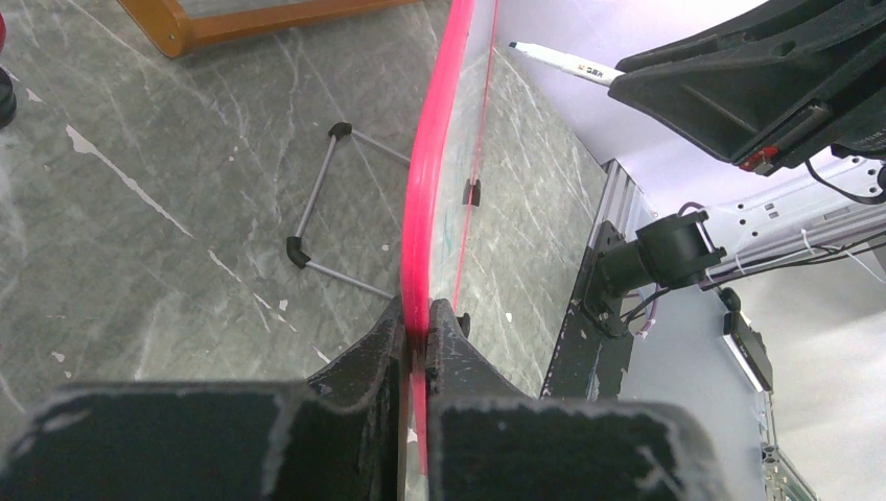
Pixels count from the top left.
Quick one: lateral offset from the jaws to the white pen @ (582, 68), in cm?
8.5 centimetres right
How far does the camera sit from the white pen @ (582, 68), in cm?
approx. 25.7 centimetres
